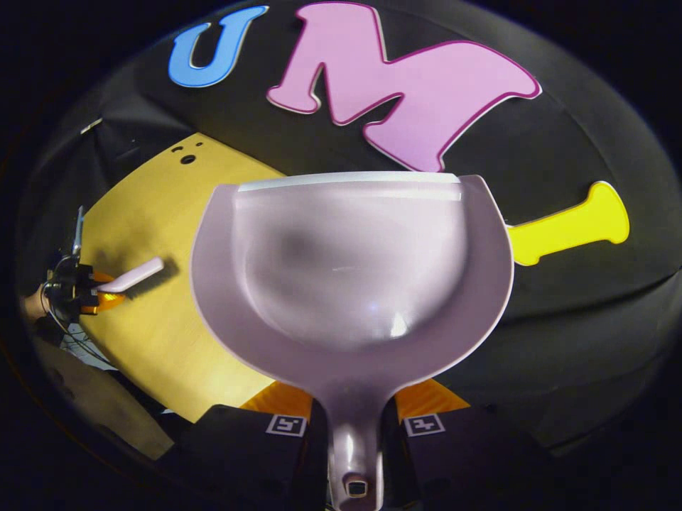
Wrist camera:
Query: What is the depth value of the point at [344, 266]? Roughly is fine.
Result: 16 centimeters.
Query: Please determine whether the point at [244, 204] is closer to the camera than the point at [435, 307]. Yes or no?
Result: No.
Query: How far back is the point at [229, 260] relative to the point at [418, 391], as seen by the camera? Roughly is fine.
Result: 7 centimeters.
Query: Work out how far the point at [350, 299] is from the camera's viewpoint. Roughly is fine.
Result: 15 centimeters.
Query: In this picture, how far from the camera is the point at [288, 277]? Roughly is fine.
Result: 16 centimeters.
Query: How far is it from the point at [229, 260] over to the point at [288, 277]? Roughly is fine.
Result: 5 centimeters.
